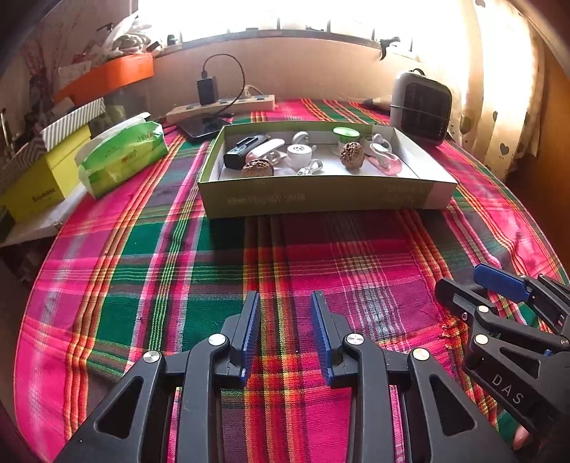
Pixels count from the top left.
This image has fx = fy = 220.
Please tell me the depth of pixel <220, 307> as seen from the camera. The camera is 5.0 inches from pixel <220, 307>.
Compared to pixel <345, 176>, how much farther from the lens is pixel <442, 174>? It's 1.2 inches farther away.
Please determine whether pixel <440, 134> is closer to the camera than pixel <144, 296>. No
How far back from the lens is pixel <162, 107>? It's about 19.1 inches away.
